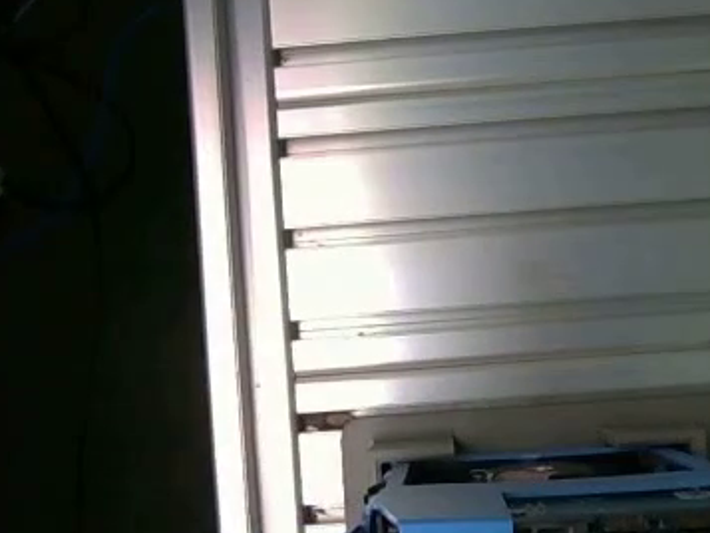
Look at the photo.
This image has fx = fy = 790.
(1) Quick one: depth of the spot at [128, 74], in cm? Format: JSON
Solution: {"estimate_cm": 123.5}
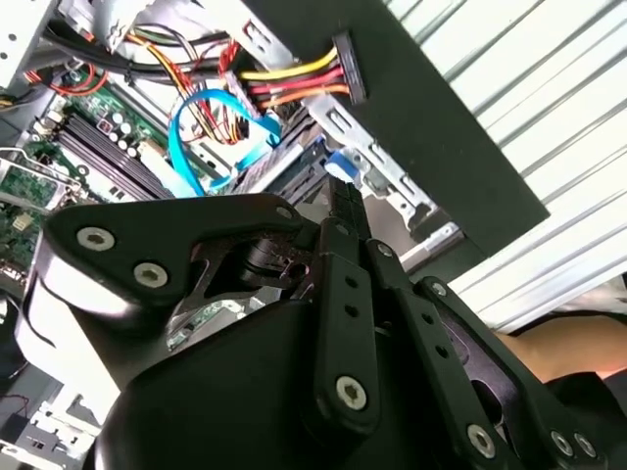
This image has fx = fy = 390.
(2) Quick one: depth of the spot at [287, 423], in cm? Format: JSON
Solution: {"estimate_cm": 6.3}
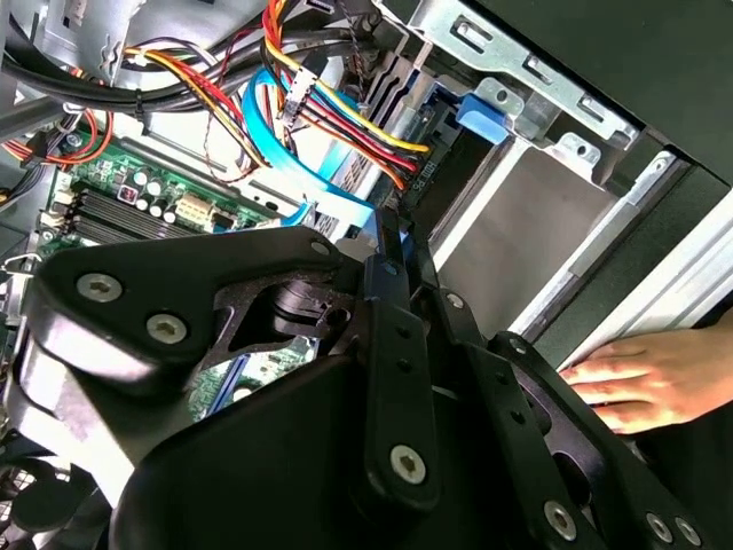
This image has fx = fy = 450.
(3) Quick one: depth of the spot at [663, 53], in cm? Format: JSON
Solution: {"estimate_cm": 13.1}
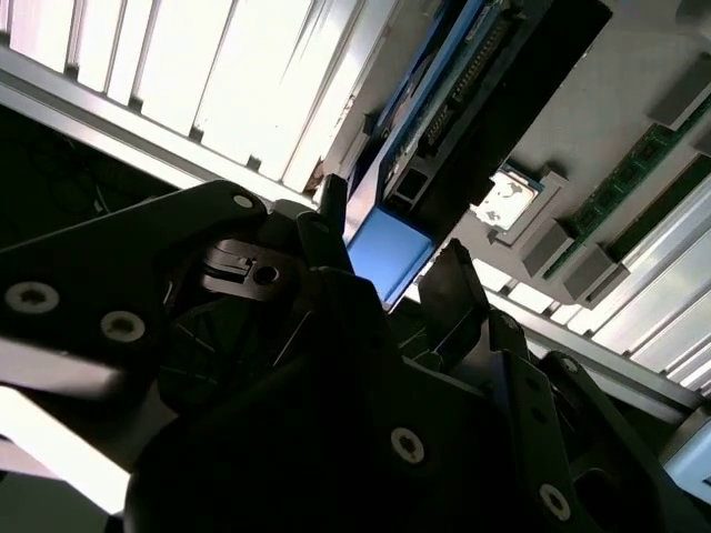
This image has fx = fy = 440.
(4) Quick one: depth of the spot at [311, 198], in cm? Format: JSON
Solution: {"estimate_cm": 29.5}
